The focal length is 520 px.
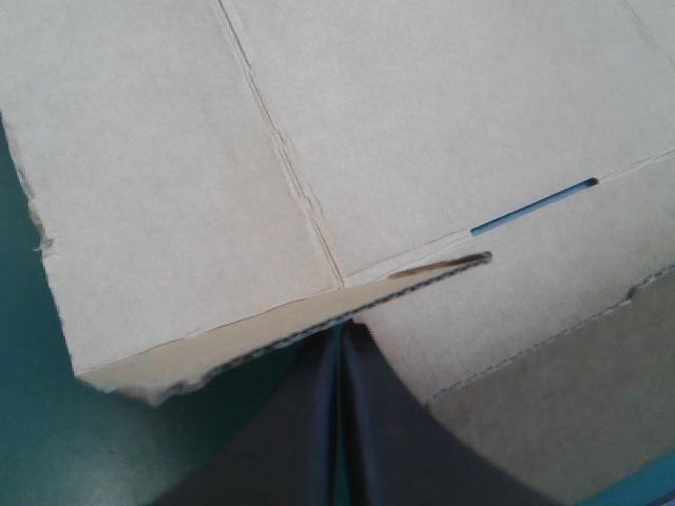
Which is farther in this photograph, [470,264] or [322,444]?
[470,264]

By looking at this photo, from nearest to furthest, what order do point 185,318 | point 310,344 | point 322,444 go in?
point 322,444 < point 310,344 < point 185,318

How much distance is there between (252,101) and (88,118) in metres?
0.07

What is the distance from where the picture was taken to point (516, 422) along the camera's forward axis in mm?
198

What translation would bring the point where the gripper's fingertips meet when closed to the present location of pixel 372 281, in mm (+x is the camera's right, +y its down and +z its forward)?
(15, -9, 96)

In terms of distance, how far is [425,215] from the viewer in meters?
0.23

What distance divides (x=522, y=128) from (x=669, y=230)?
2.93 inches

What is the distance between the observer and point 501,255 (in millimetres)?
220

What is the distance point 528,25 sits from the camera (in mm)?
246

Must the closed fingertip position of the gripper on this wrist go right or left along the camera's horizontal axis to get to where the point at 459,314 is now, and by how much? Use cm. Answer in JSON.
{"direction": "right", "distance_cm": 5.0}

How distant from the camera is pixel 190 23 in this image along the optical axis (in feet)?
0.80

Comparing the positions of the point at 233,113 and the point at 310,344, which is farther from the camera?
the point at 233,113

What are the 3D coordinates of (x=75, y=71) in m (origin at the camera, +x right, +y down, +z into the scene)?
(-0.114, -0.069, 0.234)

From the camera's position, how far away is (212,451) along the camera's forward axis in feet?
0.66

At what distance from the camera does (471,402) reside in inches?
7.87

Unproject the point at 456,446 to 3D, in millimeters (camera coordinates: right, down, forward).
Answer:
(17, 30, 71)

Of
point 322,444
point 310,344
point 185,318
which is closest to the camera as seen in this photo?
point 322,444

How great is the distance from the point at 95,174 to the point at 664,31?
265 mm

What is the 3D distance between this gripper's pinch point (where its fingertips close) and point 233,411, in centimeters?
10.3

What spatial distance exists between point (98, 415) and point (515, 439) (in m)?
0.16

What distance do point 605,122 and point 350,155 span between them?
0.375ft

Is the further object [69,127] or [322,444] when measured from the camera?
[69,127]

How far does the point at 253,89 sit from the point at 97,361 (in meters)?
0.13

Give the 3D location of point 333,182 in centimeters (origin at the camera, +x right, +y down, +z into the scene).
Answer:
(0.0, -1.9, 22.9)

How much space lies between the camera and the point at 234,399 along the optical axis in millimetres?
206

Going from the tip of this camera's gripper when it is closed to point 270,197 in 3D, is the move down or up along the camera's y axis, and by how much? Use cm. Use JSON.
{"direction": "up", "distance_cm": 4.4}

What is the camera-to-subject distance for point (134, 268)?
0.21 metres
